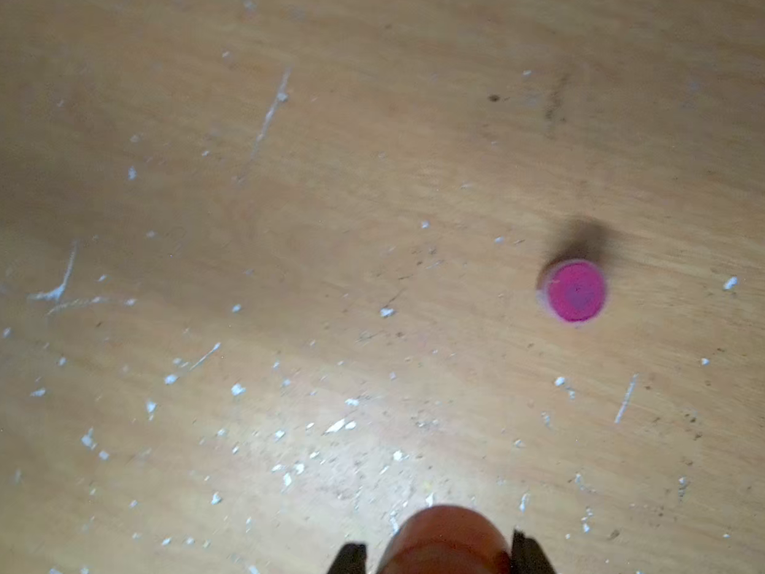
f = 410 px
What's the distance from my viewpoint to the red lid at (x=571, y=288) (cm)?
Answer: Roughly 21.7 centimetres from the viewpoint.
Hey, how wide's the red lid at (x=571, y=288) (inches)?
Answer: About 1.3 inches, judging by the image.
